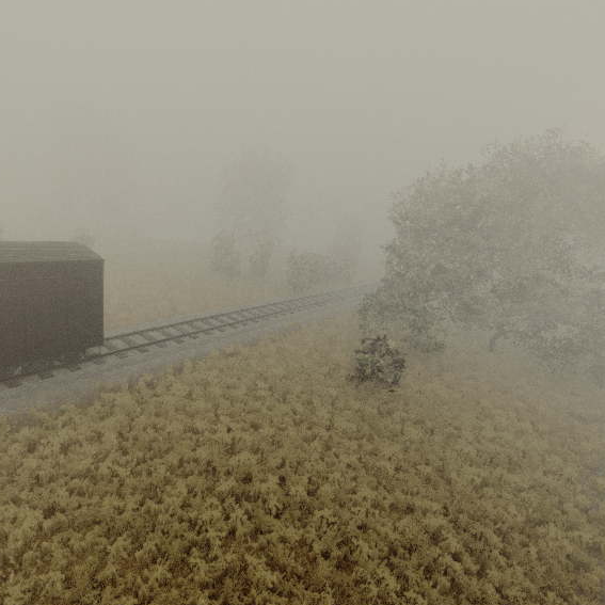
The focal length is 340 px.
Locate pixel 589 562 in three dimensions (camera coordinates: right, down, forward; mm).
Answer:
(8325, 7591, 10196)

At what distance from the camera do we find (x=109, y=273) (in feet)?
96.4

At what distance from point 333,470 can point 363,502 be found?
153 centimetres

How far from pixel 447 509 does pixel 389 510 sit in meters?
2.11

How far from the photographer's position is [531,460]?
14352mm

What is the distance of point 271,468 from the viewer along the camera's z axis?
11.3 meters

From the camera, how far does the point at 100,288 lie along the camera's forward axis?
13.3 meters

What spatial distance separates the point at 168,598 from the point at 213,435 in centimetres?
493

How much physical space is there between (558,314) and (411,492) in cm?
1906

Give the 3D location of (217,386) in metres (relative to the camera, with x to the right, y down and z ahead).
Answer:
(-3.97, 3.90, 15.55)

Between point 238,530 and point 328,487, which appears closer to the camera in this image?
point 238,530

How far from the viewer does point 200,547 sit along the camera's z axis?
28.3ft

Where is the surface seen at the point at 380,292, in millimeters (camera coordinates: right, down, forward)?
(4764, -568, 21329)

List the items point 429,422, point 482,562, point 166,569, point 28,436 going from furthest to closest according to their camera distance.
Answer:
1. point 429,422
2. point 28,436
3. point 482,562
4. point 166,569

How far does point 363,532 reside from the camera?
998 centimetres

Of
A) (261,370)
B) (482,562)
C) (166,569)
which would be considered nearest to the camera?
(166,569)

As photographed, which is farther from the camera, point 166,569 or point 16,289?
point 16,289

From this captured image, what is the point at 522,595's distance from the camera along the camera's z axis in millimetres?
8626

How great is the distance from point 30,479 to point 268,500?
6.46 metres

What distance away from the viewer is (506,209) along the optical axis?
2139 centimetres

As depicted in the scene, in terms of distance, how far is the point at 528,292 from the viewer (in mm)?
20495

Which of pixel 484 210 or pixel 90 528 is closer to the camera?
pixel 90 528
